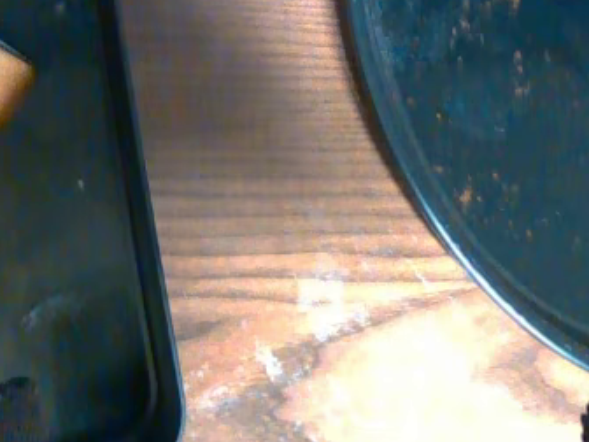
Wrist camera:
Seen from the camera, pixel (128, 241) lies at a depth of 8 inches.
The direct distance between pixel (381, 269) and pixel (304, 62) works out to 3 inches.
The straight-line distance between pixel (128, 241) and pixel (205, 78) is 3 inches.
